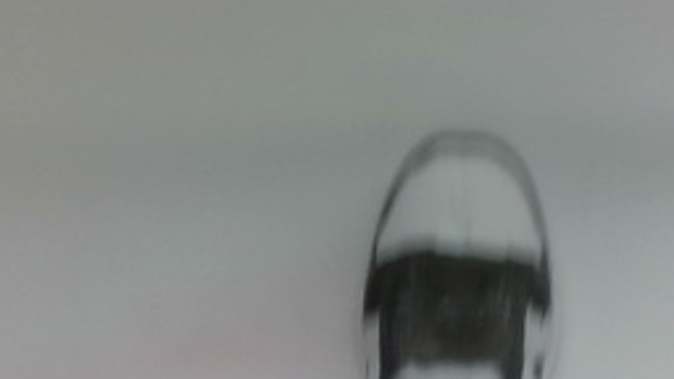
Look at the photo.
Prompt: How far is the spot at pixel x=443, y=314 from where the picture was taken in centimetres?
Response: 29.0

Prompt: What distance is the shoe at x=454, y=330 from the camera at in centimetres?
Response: 28.6

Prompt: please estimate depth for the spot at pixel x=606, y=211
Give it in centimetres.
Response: 35.5

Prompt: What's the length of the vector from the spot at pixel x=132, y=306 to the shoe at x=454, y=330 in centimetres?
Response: 11.5

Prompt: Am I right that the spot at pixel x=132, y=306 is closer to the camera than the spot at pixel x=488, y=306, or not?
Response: no

